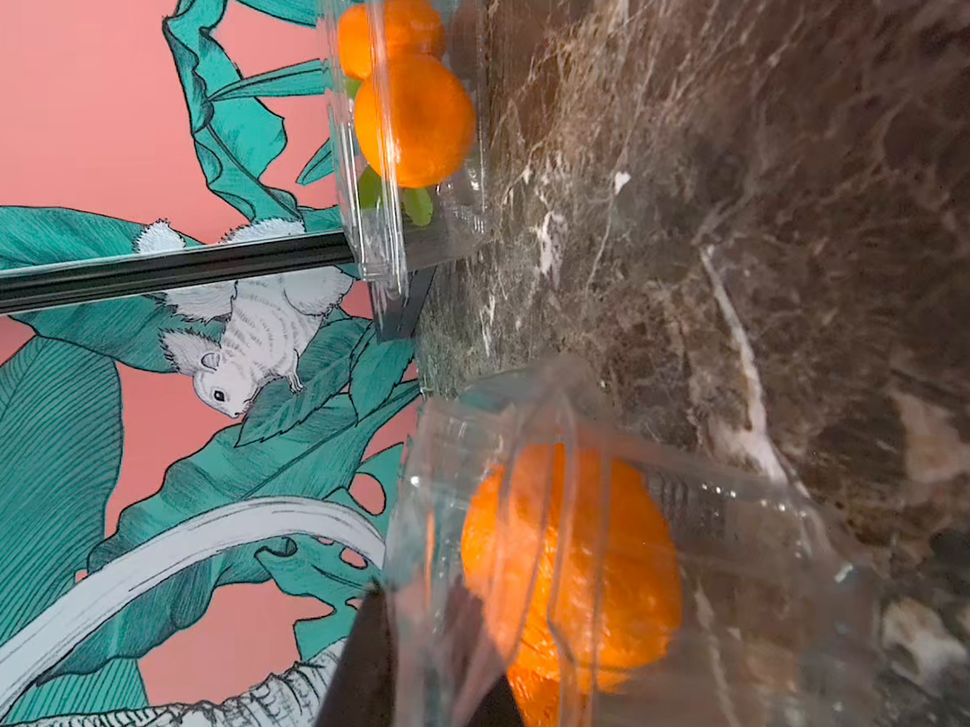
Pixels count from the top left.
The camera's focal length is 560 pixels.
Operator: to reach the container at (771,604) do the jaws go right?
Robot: Yes
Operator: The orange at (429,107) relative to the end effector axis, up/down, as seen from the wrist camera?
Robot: 4.3 cm up
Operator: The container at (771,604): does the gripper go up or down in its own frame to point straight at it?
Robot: Down
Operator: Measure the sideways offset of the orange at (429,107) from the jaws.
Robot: 0.6 cm to the right
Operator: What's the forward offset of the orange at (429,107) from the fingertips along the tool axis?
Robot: Approximately 21.9 cm
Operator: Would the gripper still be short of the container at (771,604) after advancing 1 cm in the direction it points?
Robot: Yes
